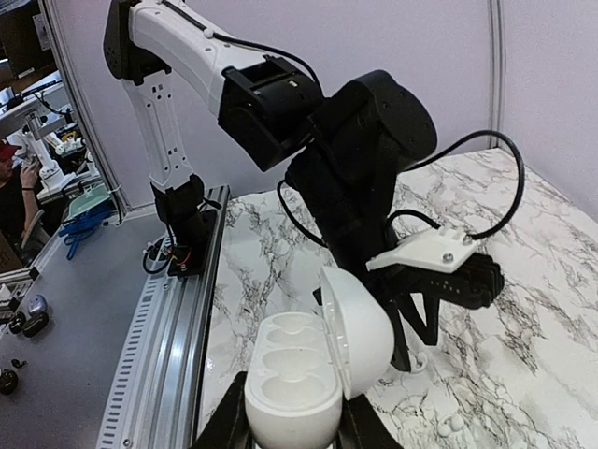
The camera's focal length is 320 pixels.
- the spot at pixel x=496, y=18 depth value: 56.5cm
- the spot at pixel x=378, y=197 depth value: 23.8cm
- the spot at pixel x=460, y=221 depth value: 51.1cm
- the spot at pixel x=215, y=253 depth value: 57.0cm
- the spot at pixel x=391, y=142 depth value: 18.4cm
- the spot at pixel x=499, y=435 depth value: 22.6cm
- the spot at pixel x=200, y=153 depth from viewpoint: 74.3cm
